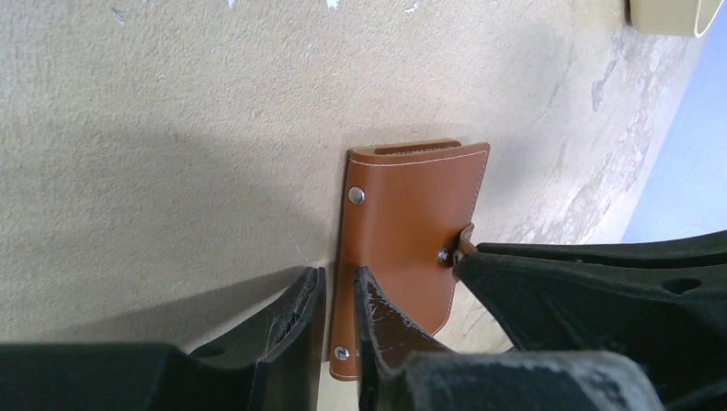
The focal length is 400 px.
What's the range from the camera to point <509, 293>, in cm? about 15.8 cm
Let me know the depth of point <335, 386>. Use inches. about 7.7 in
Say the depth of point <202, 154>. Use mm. about 109 mm
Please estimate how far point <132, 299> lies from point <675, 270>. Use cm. about 16.4 cm
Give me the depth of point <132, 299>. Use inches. about 4.3 in
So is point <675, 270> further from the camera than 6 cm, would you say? yes
